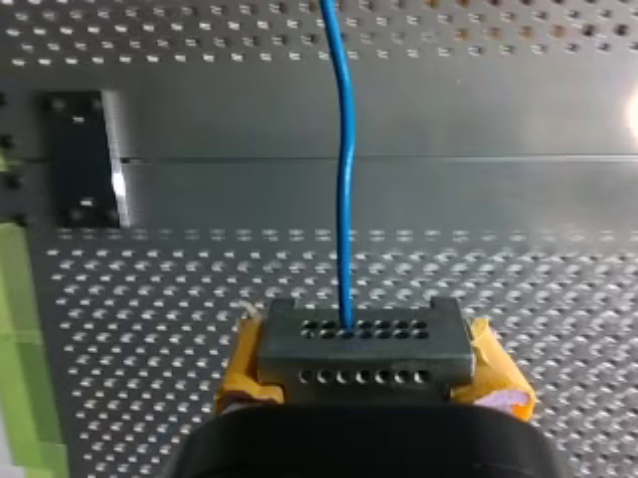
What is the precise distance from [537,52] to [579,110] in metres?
0.047

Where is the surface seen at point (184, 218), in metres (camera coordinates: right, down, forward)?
(-0.100, -0.015, 0.455)

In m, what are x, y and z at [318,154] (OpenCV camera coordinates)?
(-0.001, -0.060, 0.428)

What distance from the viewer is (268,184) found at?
439 millimetres

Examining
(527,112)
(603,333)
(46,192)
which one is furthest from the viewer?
(46,192)

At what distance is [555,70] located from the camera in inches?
15.31

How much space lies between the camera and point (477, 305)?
43.6cm

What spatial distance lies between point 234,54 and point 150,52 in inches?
2.31

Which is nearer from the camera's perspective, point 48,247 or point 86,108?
point 86,108

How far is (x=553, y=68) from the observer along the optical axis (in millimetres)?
389

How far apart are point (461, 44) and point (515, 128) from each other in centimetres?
6.6

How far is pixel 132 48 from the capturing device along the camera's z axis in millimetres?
429

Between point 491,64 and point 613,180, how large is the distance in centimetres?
11.4

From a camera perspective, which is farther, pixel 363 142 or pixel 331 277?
pixel 331 277

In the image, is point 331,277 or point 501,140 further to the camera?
point 331,277

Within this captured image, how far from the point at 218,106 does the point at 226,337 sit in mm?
177

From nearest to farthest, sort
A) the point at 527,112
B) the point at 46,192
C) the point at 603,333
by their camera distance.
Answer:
1. the point at 527,112
2. the point at 603,333
3. the point at 46,192

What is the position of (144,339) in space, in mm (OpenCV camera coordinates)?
(-139, 80, 486)

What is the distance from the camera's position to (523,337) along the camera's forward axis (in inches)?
17.25

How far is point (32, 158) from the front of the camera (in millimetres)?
462

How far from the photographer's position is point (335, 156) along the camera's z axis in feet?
1.396

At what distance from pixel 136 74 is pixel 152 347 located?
0.685ft

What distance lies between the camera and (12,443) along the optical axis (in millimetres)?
532
